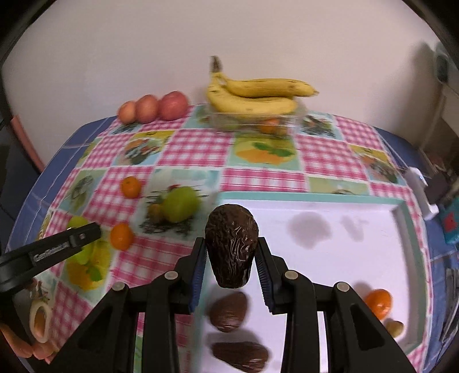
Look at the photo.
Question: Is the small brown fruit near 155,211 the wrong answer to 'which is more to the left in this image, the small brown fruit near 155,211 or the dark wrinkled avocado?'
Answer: no

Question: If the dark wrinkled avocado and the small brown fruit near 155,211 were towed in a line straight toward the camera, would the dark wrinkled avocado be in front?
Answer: yes

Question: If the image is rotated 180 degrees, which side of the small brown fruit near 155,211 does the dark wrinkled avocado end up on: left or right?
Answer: left

